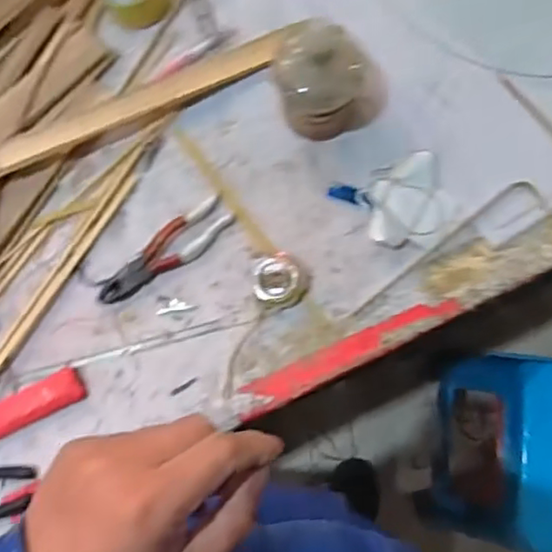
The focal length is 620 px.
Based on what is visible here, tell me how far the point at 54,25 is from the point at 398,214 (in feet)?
1.575

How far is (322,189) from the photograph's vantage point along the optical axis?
2.350 ft

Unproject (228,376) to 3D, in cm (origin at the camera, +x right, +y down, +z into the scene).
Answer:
(-5.2, 11.0, 67.9)

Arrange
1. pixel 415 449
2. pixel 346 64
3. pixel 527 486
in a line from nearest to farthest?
1. pixel 346 64
2. pixel 527 486
3. pixel 415 449

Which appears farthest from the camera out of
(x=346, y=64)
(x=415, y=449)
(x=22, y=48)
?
(x=415, y=449)

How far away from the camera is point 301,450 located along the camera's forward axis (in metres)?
1.367

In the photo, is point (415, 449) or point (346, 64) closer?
point (346, 64)

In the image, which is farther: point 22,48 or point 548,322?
point 548,322

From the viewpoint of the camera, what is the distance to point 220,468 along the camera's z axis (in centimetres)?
28.3

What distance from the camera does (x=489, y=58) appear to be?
0.746 metres

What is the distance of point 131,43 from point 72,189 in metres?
0.198

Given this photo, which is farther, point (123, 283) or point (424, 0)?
point (424, 0)

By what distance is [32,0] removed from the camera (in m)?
0.764

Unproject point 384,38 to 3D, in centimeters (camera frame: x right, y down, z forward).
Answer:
(13.3, -29.1, 76.7)

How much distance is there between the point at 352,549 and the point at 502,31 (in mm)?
648

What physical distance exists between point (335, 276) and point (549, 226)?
24.3 centimetres

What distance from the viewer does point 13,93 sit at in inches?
30.42

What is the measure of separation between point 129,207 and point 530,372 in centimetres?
60.7

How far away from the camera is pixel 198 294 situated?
70.9cm

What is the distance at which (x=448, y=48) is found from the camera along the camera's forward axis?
29.85 inches

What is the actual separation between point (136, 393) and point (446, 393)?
2.326 feet

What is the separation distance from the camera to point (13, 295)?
729mm

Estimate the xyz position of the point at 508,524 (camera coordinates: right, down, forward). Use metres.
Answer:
(0.336, 0.359, 0.897)
